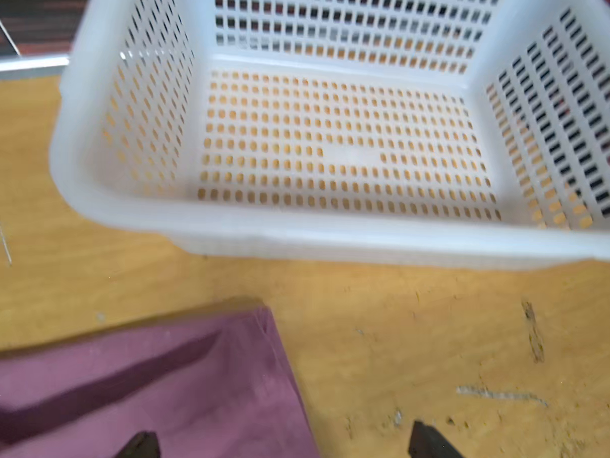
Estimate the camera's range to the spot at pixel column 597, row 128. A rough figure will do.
0.27 meters
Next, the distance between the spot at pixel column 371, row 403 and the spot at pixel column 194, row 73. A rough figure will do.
0.28 meters
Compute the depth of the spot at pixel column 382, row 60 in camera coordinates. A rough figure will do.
0.35 meters
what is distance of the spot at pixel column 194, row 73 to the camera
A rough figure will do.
0.29 meters
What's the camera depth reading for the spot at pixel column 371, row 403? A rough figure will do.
0.22 meters
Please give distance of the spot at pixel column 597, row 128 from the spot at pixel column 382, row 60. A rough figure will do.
0.18 meters
